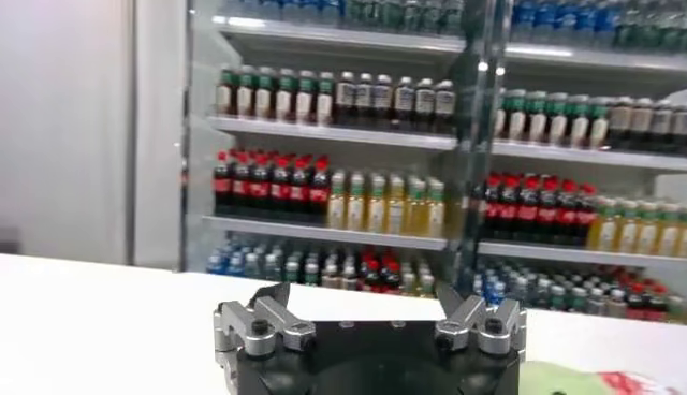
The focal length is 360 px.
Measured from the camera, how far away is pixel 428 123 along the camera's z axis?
128.0 centimetres

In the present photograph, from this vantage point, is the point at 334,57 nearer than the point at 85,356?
No

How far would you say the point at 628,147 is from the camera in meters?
1.27

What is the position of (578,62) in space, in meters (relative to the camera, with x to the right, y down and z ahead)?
(0.803, -0.480, 1.202)

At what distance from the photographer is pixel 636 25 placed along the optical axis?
1.23m

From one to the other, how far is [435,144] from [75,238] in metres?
2.00

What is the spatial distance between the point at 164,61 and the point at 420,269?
5.322ft

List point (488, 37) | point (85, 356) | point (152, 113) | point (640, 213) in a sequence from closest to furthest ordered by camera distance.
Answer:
point (85, 356), point (488, 37), point (640, 213), point (152, 113)

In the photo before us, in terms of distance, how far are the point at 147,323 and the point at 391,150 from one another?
4.106 feet

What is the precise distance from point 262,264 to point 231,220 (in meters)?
0.20

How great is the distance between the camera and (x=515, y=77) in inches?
54.86

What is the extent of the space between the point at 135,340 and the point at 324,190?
3.019 ft

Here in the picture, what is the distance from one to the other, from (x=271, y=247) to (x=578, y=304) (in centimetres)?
117.6

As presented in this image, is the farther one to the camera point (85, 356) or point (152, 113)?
point (152, 113)

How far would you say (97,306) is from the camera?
45.1 centimetres

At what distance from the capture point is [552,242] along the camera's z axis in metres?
1.28

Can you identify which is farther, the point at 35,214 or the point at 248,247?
the point at 35,214

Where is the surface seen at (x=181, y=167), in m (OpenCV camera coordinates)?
(-0.535, -0.116, 1.167)

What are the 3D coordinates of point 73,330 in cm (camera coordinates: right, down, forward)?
(-30.7, 14.4, 39.9)

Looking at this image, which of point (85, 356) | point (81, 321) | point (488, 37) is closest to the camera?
point (85, 356)

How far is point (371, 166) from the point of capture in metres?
1.55

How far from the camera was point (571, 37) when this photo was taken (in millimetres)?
1251

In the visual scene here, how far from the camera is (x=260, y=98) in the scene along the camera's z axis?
1259 millimetres
